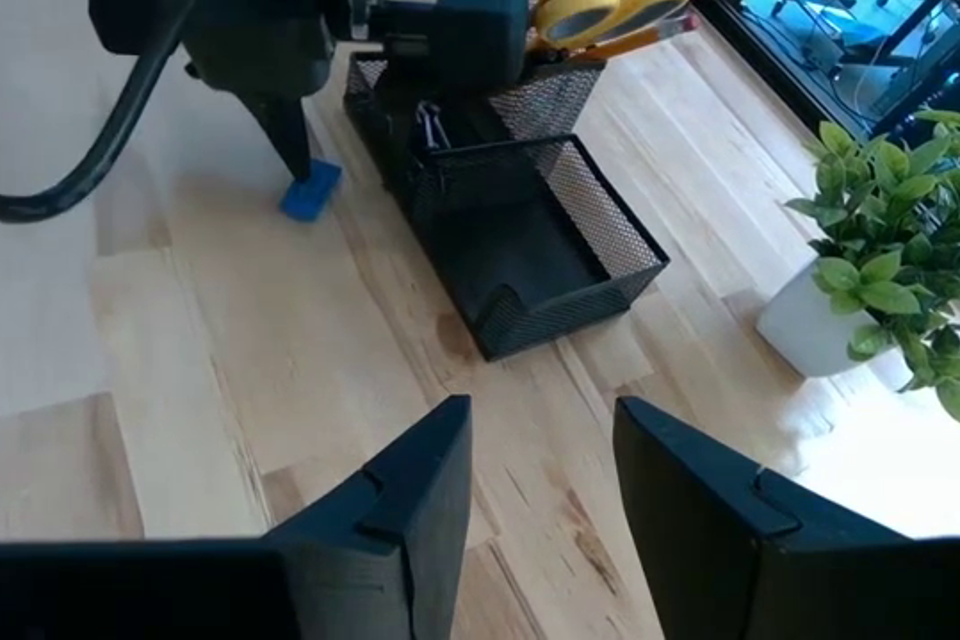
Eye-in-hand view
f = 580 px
aim check on the organizer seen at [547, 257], tolerance 3cm
No
With depth held fixed, what translation aligns the gripper with the blue eraser? I need it in cm. Reply in plain English.
Lining the jaws up with the blue eraser requires a translation of 11.8cm left and 0.8cm up.
